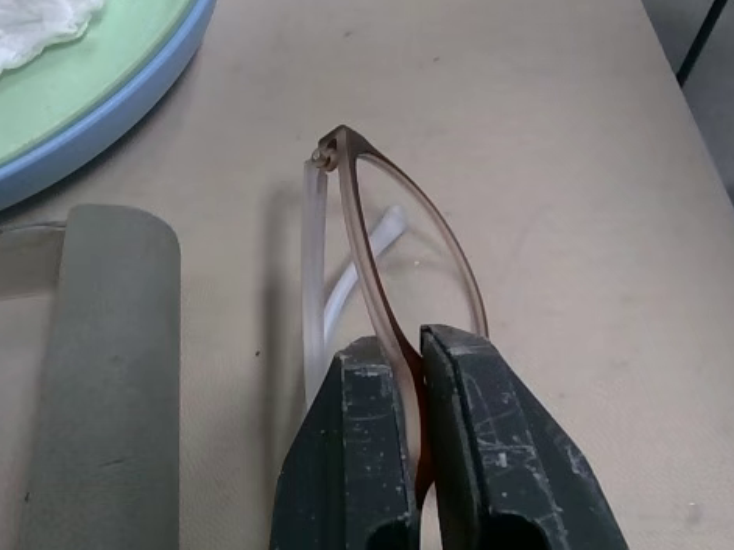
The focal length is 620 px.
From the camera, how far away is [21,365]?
0.431 feet

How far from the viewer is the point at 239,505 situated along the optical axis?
0.117 meters

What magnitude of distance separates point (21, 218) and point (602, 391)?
0.468ft

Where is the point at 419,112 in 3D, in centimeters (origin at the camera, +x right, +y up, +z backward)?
(1.4, 4.3, -16.4)

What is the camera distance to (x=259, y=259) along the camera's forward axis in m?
0.144

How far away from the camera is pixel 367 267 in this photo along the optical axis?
0.377 ft

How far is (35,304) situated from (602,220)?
13.4 centimetres

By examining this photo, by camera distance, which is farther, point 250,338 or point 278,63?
point 278,63

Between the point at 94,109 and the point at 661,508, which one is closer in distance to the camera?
the point at 661,508

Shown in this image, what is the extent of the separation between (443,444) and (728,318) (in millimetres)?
89

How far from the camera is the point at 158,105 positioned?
169 mm

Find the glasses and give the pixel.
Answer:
(396, 212)

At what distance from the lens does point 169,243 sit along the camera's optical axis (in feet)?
0.433

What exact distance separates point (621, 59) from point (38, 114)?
160 millimetres

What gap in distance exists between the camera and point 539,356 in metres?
0.131

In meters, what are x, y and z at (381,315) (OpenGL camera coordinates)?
(0.002, -0.007, -0.107)

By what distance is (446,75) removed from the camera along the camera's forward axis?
17.1 cm

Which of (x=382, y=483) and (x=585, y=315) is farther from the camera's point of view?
(x=585, y=315)
